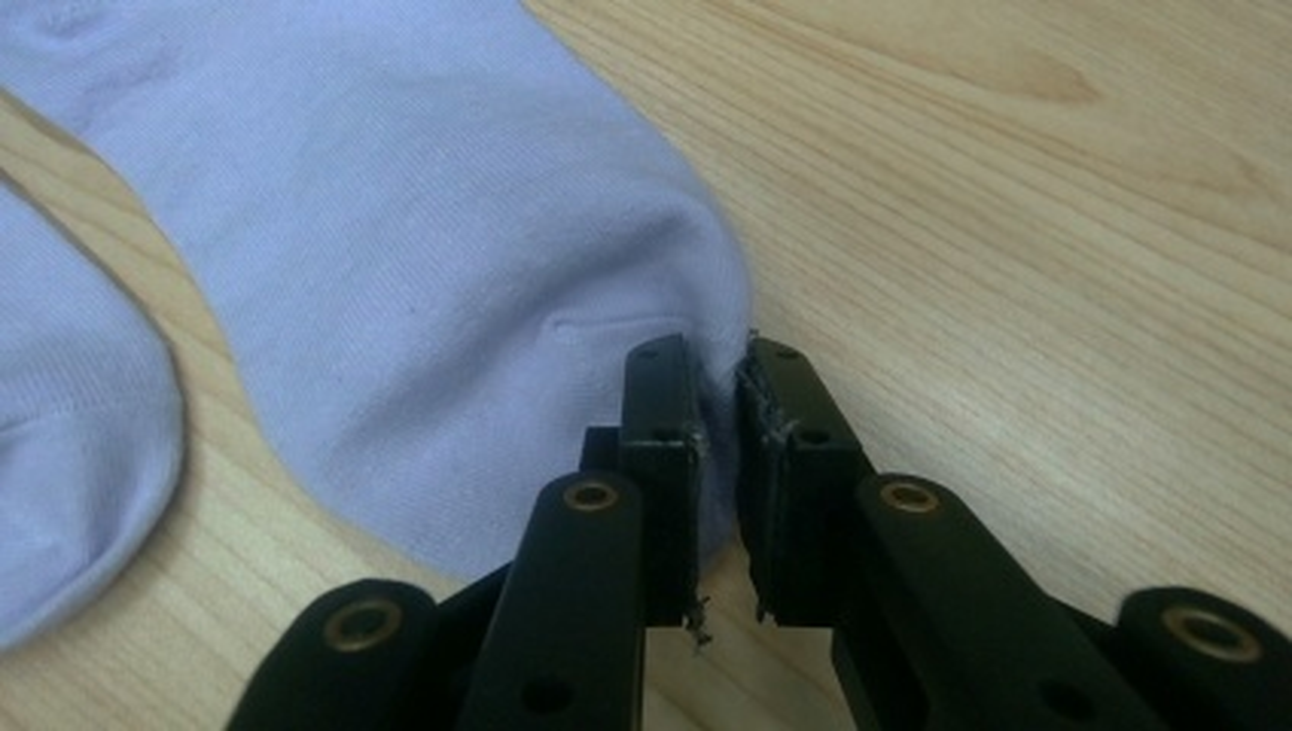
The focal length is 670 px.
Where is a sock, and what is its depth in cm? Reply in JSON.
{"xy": [446, 229], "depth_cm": 9.8}
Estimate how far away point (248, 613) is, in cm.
10.6
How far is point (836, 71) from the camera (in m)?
0.13
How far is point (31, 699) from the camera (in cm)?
10.3
